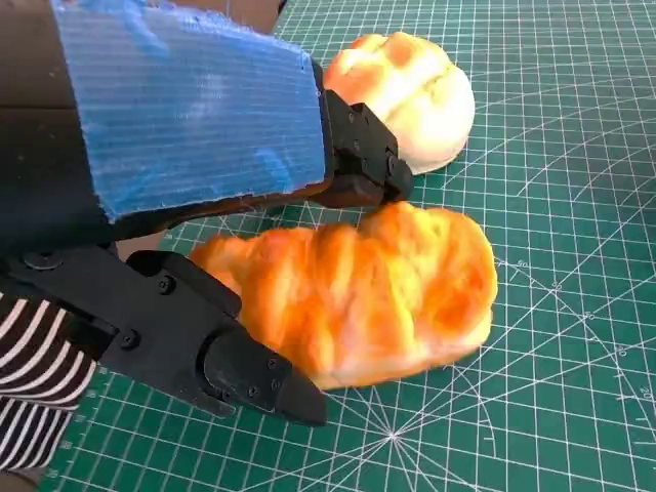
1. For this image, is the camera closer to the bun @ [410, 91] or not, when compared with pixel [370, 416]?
no
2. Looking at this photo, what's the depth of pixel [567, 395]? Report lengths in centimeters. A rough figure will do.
14 cm
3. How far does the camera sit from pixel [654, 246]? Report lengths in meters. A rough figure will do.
0.16 m
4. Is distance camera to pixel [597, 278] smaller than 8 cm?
no
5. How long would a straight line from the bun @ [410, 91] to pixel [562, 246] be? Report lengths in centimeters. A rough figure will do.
9 cm
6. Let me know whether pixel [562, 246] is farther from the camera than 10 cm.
yes
